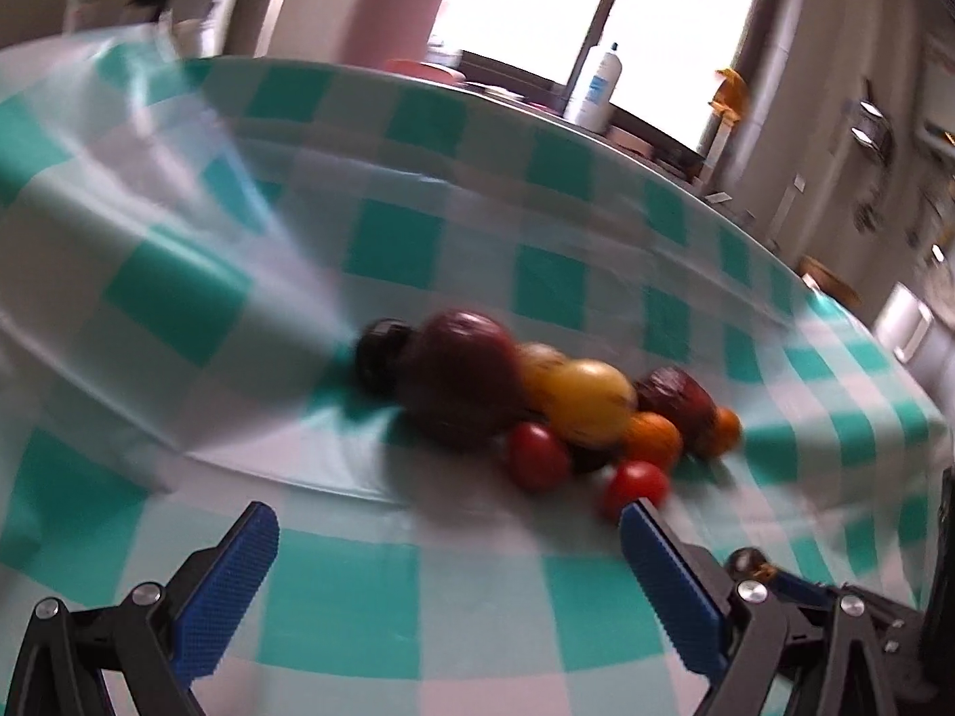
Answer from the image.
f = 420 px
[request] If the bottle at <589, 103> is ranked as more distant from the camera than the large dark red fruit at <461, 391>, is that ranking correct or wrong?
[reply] Correct
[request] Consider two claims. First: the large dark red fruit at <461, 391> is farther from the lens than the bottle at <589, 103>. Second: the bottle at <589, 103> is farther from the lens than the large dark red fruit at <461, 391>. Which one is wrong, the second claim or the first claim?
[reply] The first claim
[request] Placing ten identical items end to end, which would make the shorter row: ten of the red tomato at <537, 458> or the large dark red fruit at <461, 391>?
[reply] The red tomato
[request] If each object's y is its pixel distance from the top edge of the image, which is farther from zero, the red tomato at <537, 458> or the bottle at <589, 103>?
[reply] The red tomato
